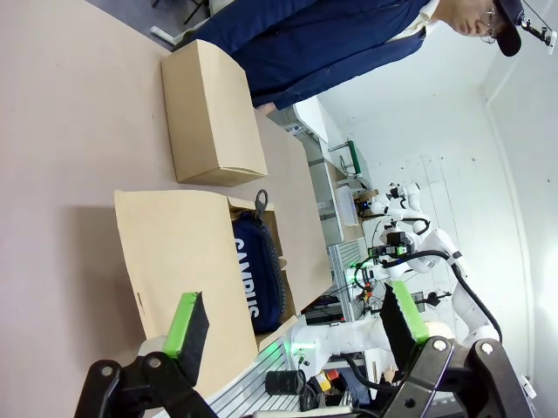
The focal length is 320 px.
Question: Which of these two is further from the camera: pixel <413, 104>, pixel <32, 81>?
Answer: I think pixel <413, 104>.

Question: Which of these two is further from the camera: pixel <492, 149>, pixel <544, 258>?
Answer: I think pixel <492, 149>.

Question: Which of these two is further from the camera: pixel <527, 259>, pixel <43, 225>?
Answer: I think pixel <527, 259>.

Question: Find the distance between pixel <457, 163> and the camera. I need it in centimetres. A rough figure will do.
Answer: Pixel <457, 163> sits about 316 centimetres away.

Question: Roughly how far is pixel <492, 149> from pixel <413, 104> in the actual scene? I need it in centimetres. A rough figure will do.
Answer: The distance is about 108 centimetres.

